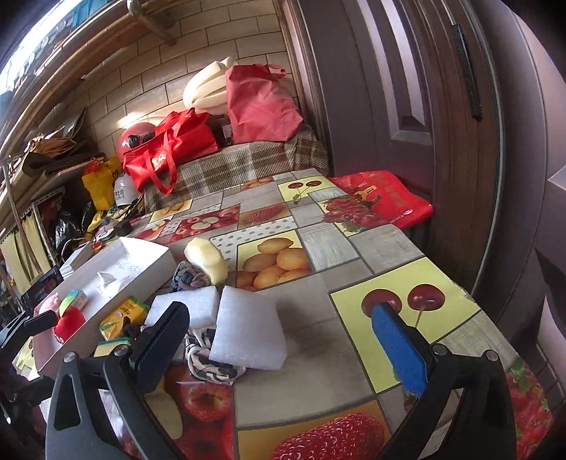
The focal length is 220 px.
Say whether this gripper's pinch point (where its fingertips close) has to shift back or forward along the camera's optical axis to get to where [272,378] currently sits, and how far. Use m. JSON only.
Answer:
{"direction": "forward", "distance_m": 0.021}

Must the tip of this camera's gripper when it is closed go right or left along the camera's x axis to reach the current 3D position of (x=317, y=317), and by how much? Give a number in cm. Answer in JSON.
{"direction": "right", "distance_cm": 3.4}

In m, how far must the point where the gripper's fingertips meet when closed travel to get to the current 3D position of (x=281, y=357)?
0.04

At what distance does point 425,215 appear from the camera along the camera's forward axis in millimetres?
484

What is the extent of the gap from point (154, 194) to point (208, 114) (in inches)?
15.84

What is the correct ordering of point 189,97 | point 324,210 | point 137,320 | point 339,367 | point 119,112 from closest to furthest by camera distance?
point 339,367 < point 137,320 < point 324,210 < point 189,97 < point 119,112

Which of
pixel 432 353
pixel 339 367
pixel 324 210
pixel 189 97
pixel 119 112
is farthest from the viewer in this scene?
pixel 119 112

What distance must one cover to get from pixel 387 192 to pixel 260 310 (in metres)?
0.59

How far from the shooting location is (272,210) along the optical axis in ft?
1.46

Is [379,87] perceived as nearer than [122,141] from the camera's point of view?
Yes

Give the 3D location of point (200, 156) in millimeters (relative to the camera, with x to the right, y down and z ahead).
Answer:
(-305, -316, 751)

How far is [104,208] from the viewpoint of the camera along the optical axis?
0.85 m

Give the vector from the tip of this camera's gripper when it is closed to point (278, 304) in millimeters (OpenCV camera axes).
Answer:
(-3, 32, 96)

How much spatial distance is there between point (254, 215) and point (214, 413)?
0.37 meters

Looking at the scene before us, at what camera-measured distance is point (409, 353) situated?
0.07 metres

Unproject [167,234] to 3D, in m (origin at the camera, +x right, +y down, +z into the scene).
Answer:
(-0.272, -0.014, 0.477)

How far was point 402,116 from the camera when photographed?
0.50 metres

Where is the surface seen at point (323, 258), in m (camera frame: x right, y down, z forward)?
(0.054, 0.023, 0.272)

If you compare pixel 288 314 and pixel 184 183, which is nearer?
pixel 288 314

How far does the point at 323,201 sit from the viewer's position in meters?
0.43

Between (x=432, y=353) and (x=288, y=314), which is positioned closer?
(x=432, y=353)

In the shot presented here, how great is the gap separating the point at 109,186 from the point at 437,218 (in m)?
1.34

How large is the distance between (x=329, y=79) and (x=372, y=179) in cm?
39.3

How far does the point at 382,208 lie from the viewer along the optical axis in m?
0.58

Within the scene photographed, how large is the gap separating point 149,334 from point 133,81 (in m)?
1.39

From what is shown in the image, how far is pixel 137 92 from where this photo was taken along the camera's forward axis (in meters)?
0.80

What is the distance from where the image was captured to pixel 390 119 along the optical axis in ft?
1.86
